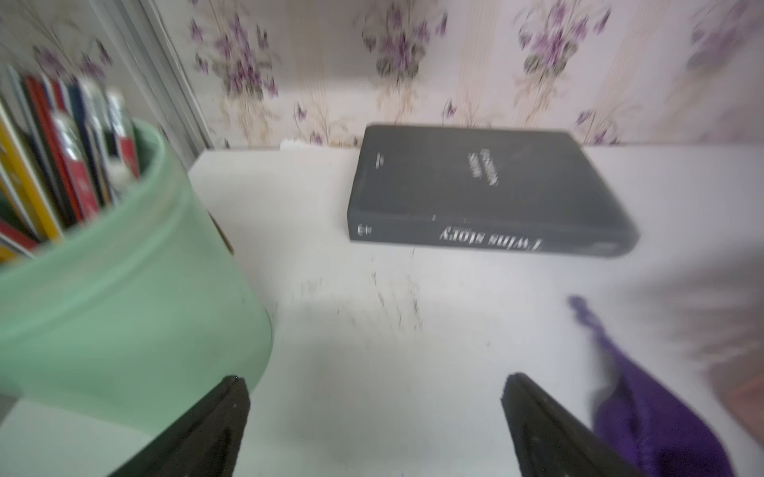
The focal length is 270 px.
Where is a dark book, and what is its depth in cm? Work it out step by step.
Position in the image: (476, 185)
Edge pixels: (354, 179), (614, 196)
Size in the image = √((614 - 354)² + (196 - 179)²) = 261 px
Physical size ≈ 26.9 cm
Depth = focal length × physical size / size in the image = 270 × 26.9 / 261 = 27.8 cm
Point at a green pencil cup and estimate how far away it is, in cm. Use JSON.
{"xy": [124, 309], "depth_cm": 10.9}
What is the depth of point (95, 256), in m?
0.10
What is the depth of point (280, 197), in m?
0.34
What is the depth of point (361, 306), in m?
0.24
